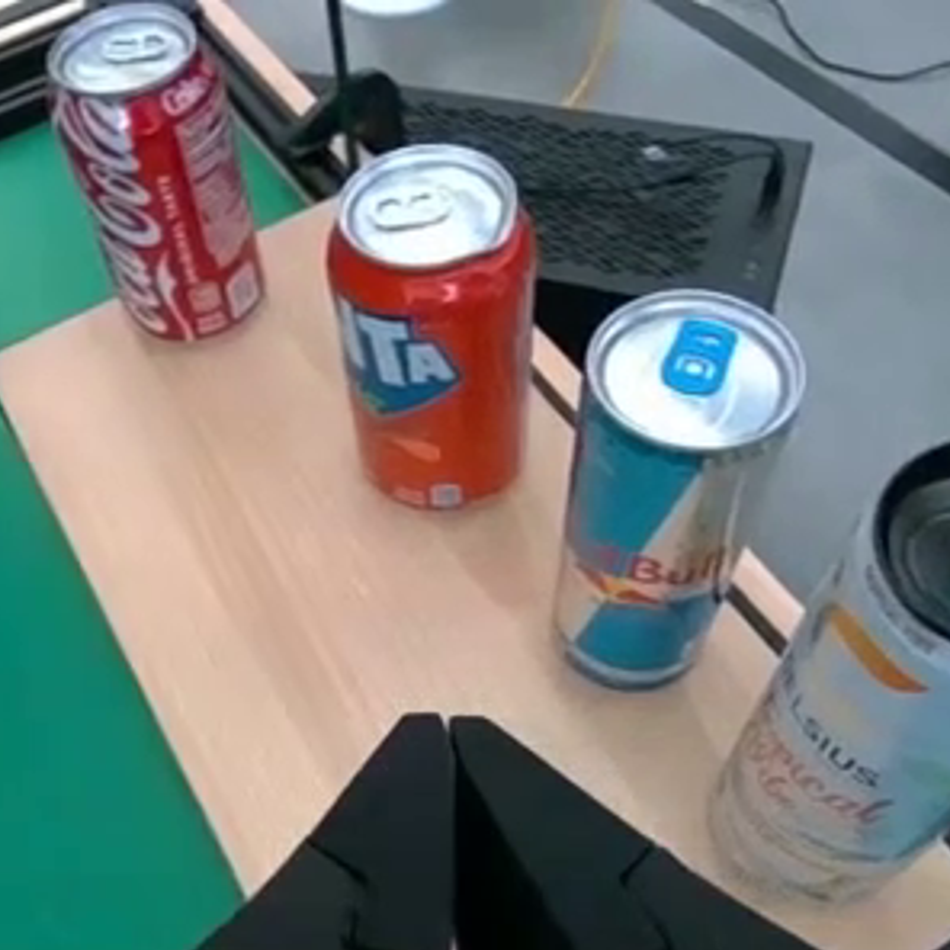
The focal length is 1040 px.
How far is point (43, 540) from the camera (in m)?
0.47
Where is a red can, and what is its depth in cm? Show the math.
Position in the image: (139, 101)
Endpoints: (86, 195), (236, 145)
Span in the image = sqrt((236 - 86)^2 + (195 - 145)^2) = 158 px
True span: about 6.0 cm
Depth = focal length * true span / span in the image = 1040 * 6.0 / 158 = 39.5 cm
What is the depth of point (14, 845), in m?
0.40
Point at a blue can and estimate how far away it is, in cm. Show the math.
Position in the image: (698, 373)
Endpoints: (575, 455), (745, 521)
Span in the image = sqrt((745 - 575)^2 + (521 - 455)^2) = 182 px
True span: about 4.7 cm
Depth = focal length * true span / span in the image = 1040 * 4.7 / 182 = 26.9 cm
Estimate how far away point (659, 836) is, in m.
0.33
